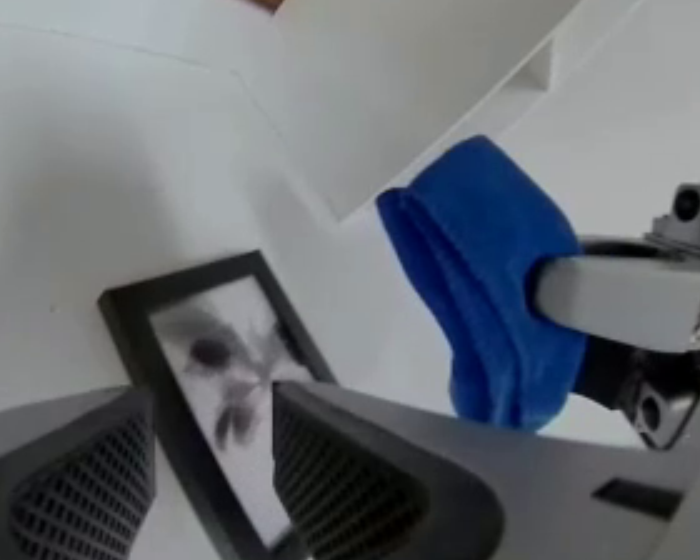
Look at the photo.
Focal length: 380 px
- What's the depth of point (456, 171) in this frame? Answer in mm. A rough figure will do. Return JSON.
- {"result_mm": 157}
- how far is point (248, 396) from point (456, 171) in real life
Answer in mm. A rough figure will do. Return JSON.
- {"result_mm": 143}
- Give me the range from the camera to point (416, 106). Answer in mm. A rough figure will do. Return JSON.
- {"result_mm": 317}
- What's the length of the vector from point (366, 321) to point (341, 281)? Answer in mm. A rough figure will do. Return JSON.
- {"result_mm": 39}
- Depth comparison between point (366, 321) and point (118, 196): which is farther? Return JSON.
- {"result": "point (366, 321)"}
